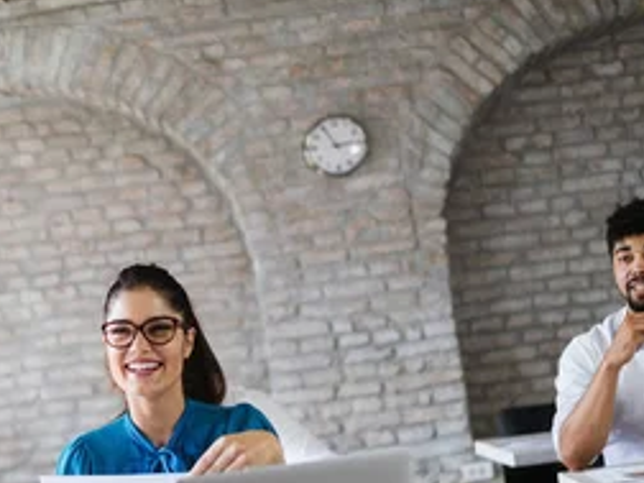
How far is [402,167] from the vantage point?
7669 millimetres

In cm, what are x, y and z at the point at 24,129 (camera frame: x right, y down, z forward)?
(-166, -63, 798)

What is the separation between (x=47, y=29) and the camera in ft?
25.1

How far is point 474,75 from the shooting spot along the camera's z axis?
7.68 metres

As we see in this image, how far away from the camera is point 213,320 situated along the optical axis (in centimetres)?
795

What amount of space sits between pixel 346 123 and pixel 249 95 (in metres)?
0.53

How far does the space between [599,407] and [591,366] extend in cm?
17

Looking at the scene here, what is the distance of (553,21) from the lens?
772 cm

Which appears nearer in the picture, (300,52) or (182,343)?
(182,343)

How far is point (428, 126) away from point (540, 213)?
0.85 metres

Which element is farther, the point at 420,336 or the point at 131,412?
the point at 420,336

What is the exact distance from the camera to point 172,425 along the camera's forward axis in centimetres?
280

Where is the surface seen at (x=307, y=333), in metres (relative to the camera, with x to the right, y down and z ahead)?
(-0.07, 0.48, 7.59)

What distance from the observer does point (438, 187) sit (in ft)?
25.1

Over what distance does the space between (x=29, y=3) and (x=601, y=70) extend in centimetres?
312

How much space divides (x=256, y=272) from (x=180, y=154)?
85cm

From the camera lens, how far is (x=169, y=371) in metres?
2.75

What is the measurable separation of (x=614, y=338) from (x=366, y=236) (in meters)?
3.70

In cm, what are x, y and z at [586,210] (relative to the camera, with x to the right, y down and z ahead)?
(142, -16, 804)

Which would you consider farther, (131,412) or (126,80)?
(126,80)

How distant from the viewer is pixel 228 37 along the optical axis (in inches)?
303
